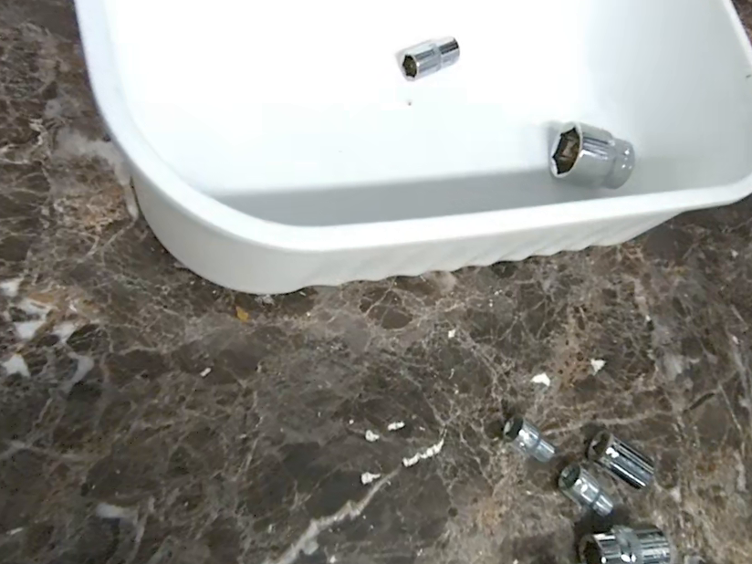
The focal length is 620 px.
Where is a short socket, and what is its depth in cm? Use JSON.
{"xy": [527, 437], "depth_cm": 22.0}
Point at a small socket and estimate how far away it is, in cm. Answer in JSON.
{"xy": [429, 57], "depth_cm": 25.6}
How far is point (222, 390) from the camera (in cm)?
19.6
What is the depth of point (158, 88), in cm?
21.6
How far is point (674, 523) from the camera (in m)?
0.241
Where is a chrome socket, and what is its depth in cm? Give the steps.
Position in the image: (618, 456)
Edge pixels: (592, 441), (654, 480)
Span in pixels = sqrt((654 - 592)**2 + (480 - 441)**2) = 73 px
True span ~ 2.8 cm
Depth = focal length * true span / span in pixels = 620 * 2.8 / 73 = 23.8 cm
